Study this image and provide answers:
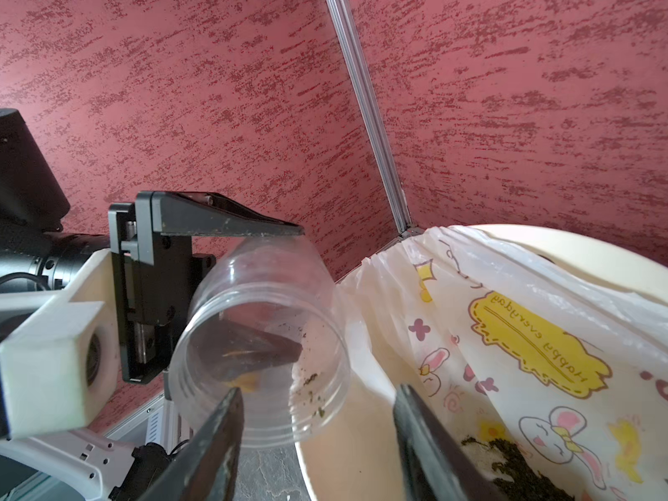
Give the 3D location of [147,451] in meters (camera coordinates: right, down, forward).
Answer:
(-0.310, 0.310, 0.451)

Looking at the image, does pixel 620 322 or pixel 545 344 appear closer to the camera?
pixel 620 322

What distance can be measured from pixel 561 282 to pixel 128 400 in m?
0.919

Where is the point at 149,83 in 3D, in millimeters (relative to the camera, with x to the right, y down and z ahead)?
(-358, -300, 513)

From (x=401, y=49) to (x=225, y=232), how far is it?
573mm

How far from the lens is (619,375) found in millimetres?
215

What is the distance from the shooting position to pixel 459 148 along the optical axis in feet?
1.879

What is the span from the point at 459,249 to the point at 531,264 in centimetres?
5.6

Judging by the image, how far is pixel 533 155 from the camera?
0.459 meters

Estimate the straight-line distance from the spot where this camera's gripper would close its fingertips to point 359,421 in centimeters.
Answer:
19.2

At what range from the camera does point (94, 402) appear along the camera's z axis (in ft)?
0.305

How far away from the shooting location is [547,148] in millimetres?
435

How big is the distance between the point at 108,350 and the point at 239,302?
0.057 m

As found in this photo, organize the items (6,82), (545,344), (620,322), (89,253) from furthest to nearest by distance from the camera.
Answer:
(6,82) → (545,344) → (620,322) → (89,253)

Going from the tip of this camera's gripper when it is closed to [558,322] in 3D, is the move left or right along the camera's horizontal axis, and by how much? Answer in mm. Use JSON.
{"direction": "right", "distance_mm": 164}

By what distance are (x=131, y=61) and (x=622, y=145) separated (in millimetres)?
766

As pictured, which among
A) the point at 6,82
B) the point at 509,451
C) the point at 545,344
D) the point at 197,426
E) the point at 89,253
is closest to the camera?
the point at 197,426

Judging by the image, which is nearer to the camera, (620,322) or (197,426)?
(197,426)

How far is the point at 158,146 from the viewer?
1.806ft

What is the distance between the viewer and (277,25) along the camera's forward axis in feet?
1.909

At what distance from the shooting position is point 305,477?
6.71 inches

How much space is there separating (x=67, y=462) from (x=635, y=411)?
1.994 ft

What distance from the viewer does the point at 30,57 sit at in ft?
1.412

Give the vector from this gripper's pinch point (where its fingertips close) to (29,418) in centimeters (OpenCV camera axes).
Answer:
(-8.9, 0.0, -1.4)

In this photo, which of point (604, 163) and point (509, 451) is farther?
point (604, 163)

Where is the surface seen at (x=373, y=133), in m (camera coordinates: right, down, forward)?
(0.101, -0.290, 0.751)

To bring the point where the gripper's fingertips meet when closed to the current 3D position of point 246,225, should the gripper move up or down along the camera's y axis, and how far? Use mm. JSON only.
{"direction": "up", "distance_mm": 62}
